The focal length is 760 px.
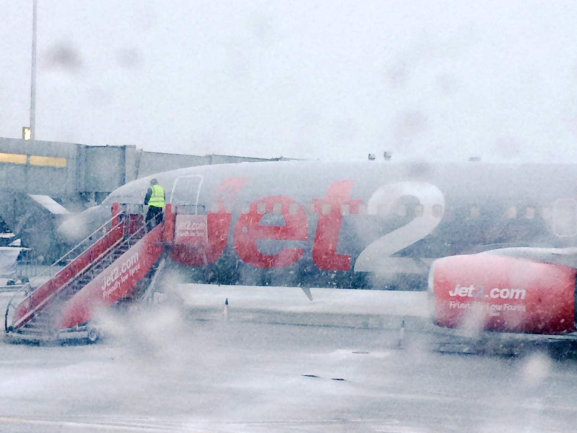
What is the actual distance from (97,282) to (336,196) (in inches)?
279

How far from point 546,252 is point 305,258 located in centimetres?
678

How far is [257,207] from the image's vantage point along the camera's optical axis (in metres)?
21.8

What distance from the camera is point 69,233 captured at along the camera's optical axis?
2385 centimetres

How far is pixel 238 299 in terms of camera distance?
29351 millimetres

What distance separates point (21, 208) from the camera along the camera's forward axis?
149 feet

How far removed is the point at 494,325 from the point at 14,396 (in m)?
9.77

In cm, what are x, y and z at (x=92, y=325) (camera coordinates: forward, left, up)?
(1754, 453, -252)

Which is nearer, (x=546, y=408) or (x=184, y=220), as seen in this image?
(x=546, y=408)

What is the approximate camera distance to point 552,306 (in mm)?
15993

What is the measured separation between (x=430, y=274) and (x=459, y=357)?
1.92 metres

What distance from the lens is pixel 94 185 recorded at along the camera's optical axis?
47136 mm

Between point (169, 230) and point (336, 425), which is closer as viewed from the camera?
point (336, 425)

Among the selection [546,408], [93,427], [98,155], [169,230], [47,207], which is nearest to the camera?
[93,427]

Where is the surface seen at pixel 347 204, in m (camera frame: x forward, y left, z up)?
(21.16, -1.64, 0.34)

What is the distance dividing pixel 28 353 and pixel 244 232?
302 inches

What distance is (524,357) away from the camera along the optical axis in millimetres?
16569

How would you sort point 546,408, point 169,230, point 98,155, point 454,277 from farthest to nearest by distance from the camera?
point 98,155 > point 169,230 > point 454,277 > point 546,408

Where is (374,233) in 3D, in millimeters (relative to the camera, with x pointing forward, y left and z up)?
(20776, -2365, -465)

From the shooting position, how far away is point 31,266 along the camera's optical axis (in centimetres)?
3717

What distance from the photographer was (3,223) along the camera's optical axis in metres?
50.0

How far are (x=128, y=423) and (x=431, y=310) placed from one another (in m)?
8.51

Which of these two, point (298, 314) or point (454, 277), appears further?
point (298, 314)
